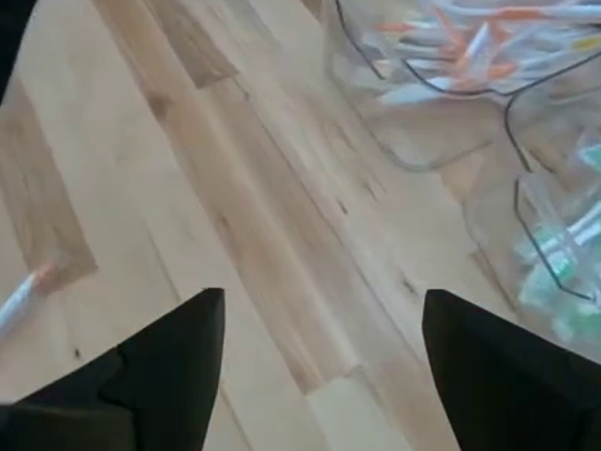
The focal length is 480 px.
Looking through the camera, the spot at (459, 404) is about 9.0 centimeters away.
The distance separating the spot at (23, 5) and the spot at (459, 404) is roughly 23.5 centimeters.
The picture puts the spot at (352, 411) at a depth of 30.8 centimeters.
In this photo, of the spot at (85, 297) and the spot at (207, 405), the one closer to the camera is the spot at (207, 405).
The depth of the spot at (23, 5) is 20.9 centimeters.
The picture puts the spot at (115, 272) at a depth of 34.2 centimeters.
